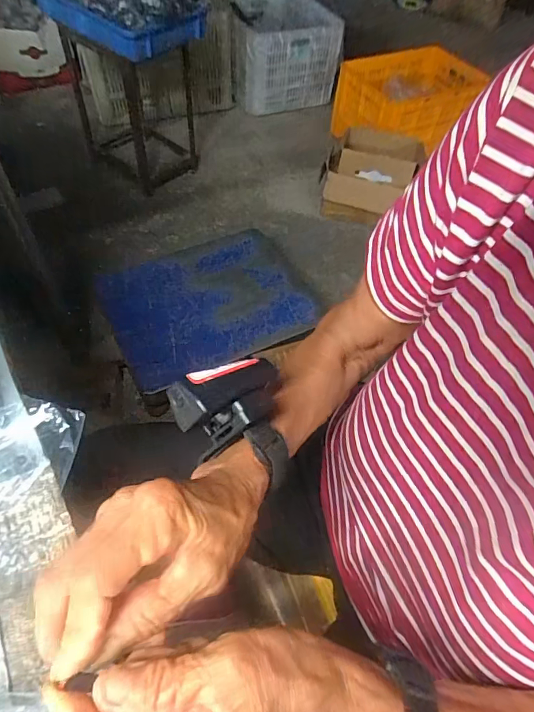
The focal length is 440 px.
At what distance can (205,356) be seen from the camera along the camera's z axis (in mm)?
1042

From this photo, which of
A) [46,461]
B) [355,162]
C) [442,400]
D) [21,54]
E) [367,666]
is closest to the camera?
[367,666]

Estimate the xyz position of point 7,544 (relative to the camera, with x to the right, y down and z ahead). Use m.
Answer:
(-0.177, 0.129, 0.303)

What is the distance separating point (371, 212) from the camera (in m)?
1.546

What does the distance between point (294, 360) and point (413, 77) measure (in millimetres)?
1823

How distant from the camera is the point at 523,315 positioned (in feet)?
0.702

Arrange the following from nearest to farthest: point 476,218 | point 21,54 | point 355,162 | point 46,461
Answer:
point 476,218 → point 46,461 → point 355,162 → point 21,54

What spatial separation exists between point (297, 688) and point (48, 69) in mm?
2424

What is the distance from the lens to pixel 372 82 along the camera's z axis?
173.2 centimetres

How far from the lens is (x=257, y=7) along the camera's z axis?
2173 millimetres

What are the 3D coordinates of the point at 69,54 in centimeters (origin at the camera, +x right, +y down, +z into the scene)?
(-83.6, -127.5, 187.8)

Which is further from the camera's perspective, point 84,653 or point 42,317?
point 42,317

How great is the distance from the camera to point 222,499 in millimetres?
223

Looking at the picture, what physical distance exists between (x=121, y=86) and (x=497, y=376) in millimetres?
2129

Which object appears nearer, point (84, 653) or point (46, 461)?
point (84, 653)

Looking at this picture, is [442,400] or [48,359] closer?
[442,400]

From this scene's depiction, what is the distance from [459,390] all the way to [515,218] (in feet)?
0.312

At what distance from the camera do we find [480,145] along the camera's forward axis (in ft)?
0.731

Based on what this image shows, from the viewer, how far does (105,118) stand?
6.538 ft

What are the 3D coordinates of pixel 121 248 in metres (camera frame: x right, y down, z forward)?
(-0.450, -0.333, 1.372)

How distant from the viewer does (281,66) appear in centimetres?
179.3

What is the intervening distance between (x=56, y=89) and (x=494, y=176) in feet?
7.704

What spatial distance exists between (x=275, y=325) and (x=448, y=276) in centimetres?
86.7
